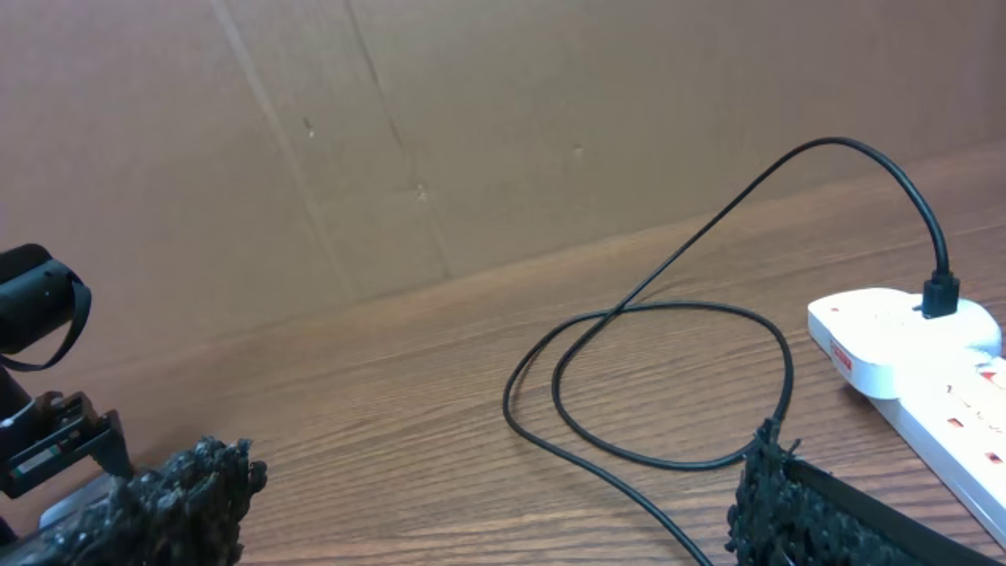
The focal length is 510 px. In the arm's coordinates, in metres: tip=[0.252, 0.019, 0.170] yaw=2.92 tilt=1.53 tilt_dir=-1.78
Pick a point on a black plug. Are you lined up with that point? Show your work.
Black plug: at (940, 291)
Going straight down, the gripper lands: below the picture
Gap right in the picture ≈ 0.201 m
Gap up in the picture ≈ 0.161 m
Picture right, in the arm's axes = (cos(yaw), sin(yaw)) = (cos(2.92), sin(2.92)) = (-0.976, 0.220)
Picture up, in the arm's axes = (-sin(yaw), cos(yaw)) = (-0.220, -0.976)
Move = gap right × picture right + gap up × picture up = 0.201 × (-0.976, 0.220) + 0.161 × (-0.220, -0.976) = (-0.232, -0.113) m
Goal = tip + move = (0.252, 0.019) + (-0.232, -0.113) = (0.020, -0.094) m
Length of the move = √((-0.232)² + (-0.113)²) = 0.258 m
Lined up (within 0.02 m)? 0.258 ≥ 0.02, so no
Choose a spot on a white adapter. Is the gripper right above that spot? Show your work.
White adapter: at (920, 362)
Going straight down, the gripper lands: below the picture
Gap right in the picture ≈ 0.181 m
Gap up in the picture ≈ 0.145 m
Picture right, in the arm's axes = (cos(yaw), sin(yaw)) = (cos(2.92), sin(2.92)) = (-0.976, 0.220)
Picture up, in the arm's axes = (-sin(yaw), cos(yaw)) = (-0.220, -0.976)
Move = gap right × picture right + gap up × picture up = 0.181 × (-0.976, 0.220) + 0.145 × (-0.220, -0.976) = (-0.209, -0.102) m
Goal = tip + move = (0.252, 0.019) + (-0.209, -0.102) = (0.043, -0.083) m
Length of the move = √((-0.209)² + (-0.102)²) = 0.233 m
Lined up (within 0.02 m)? 0.233 ≥ 0.02, so no
